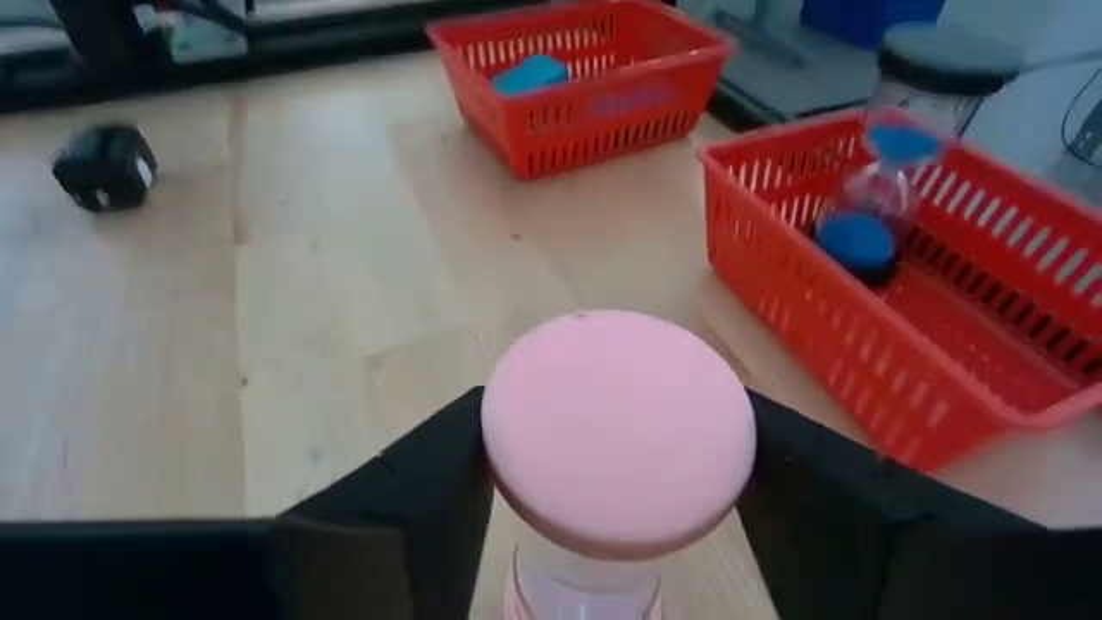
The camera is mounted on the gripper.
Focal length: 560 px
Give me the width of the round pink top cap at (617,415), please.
Roughly 4.1 cm
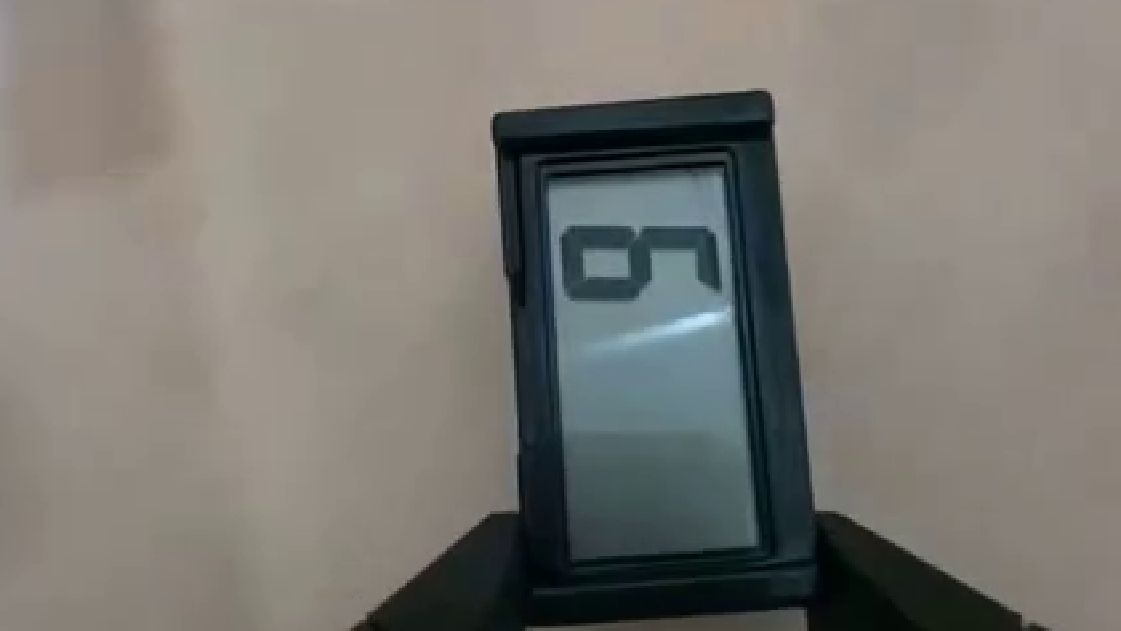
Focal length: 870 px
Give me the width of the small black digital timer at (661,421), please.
Roughly 3.2 cm
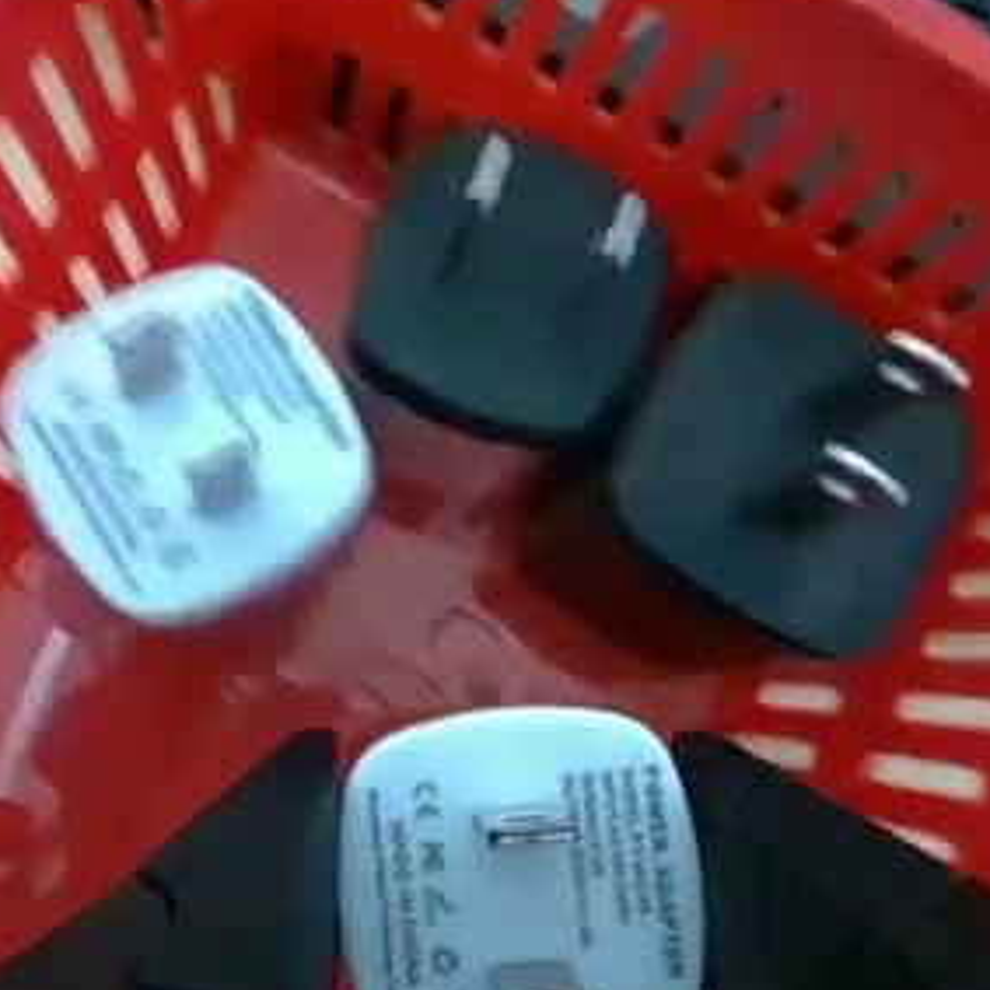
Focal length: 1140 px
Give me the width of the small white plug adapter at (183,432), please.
Roughly 3.0 cm
